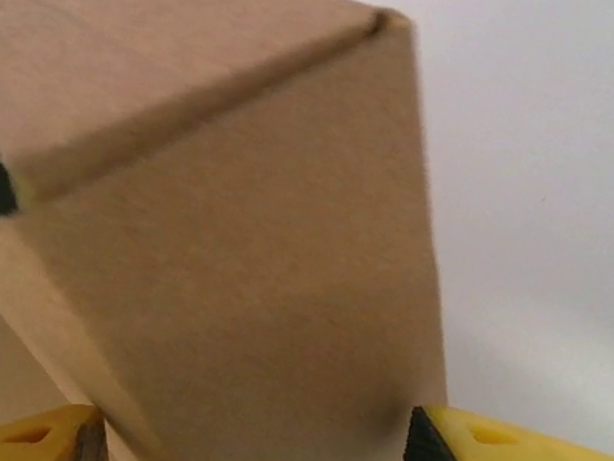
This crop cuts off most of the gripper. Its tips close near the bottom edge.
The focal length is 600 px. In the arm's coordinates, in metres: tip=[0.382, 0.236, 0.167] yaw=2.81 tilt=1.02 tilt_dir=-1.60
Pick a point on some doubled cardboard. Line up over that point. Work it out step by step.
Doubled cardboard: at (210, 265)
Going straight down, the gripper lands at: (259, 440)
Offset right in the image ~ 0.014 m (measured parallel to the ground, though from here the point appears left of the landing spot)
Offset up in the image ~ 0.011 m
Image right, in the arm's axes = (cos(yaw), sin(yaw)) = (cos(2.81), sin(2.81)) = (-0.946, 0.326)
Image up, in the arm's axes = (-sin(yaw), cos(yaw)) = (-0.326, -0.946)
Move = offset right * image right + offset up * image up = 0.014 * (-0.946, 0.326) + 0.011 * (-0.326, -0.946) = (-0.017, -0.006) m
New position = tip + move = (0.382, 0.236) + (-0.017, -0.006) = (0.365, 0.230) m
Distance to move = sqrt((-0.017)**2 + (-0.006)**2) = 0.018 m
Already lined up (within 0.02 m)? 0.018 < 0.02, so yes
